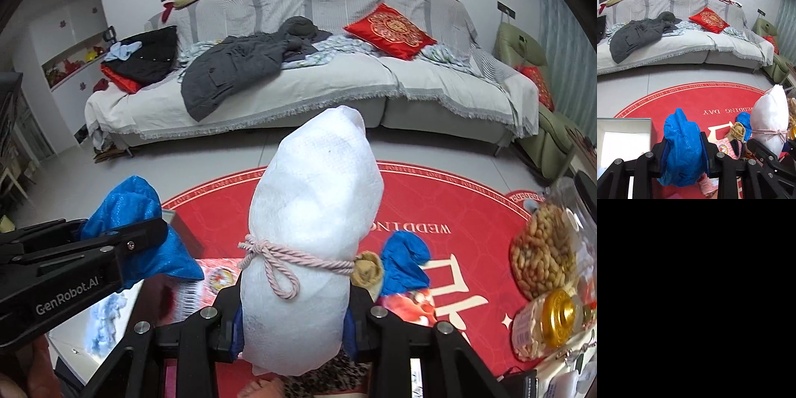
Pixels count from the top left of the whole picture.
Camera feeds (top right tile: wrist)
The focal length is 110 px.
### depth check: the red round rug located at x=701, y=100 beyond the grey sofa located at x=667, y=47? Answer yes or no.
no

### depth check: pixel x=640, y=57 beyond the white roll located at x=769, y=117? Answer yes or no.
yes

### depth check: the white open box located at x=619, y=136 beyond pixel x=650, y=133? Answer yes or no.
yes

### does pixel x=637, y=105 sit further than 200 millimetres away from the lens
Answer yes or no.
yes

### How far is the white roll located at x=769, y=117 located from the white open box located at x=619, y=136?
0.376 metres

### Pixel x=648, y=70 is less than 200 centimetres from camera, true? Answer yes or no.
yes

